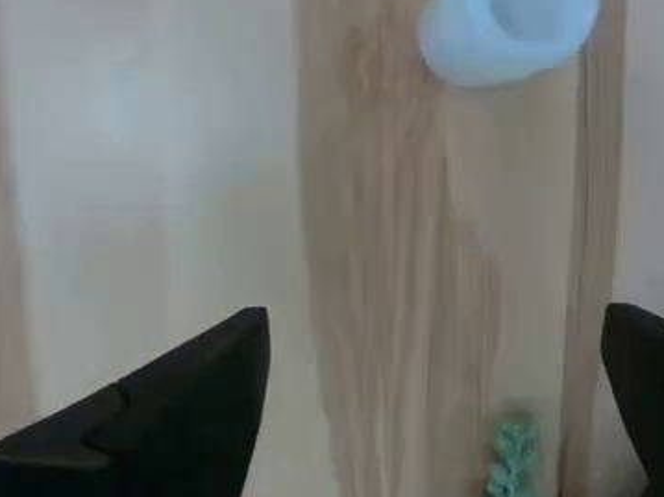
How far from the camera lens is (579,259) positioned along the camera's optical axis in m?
0.201

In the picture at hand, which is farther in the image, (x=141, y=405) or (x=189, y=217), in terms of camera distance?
(x=189, y=217)

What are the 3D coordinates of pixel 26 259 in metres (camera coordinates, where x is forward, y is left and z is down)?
(0.198, 0.097, 0.003)

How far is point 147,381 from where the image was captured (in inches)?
3.04

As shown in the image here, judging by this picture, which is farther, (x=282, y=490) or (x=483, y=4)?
(x=282, y=490)

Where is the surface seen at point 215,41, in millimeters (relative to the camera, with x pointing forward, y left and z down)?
(185, 35, -64)

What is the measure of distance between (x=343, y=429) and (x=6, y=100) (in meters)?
0.152

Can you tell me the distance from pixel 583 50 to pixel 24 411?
22.0cm

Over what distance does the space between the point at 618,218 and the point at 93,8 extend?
181mm

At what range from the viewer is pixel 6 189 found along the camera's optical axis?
0.194 meters

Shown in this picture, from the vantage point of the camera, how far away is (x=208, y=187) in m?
0.194

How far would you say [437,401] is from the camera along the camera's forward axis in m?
0.211

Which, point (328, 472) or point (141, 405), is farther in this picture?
point (328, 472)

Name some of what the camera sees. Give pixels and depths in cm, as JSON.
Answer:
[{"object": "small pale-capped bottle", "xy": [511, 4], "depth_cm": 12.3}]

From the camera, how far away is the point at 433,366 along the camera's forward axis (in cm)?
20.8

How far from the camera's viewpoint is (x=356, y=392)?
0.688ft

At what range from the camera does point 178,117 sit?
0.189 metres

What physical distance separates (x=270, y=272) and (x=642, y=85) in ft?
0.452
